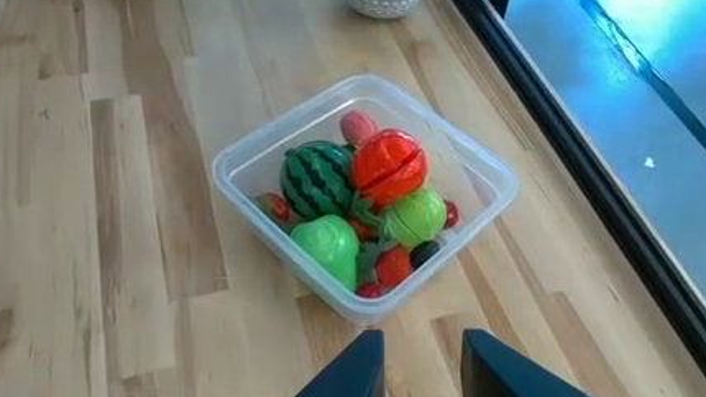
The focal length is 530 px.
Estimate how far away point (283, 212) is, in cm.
40.7
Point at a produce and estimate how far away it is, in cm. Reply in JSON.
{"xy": [324, 235], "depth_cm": 37.3}
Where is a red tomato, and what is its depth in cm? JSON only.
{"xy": [389, 166], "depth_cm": 37.5}
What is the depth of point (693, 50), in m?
2.376
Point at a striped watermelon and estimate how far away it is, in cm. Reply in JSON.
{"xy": [316, 169], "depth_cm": 39.3}
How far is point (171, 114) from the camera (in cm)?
49.3
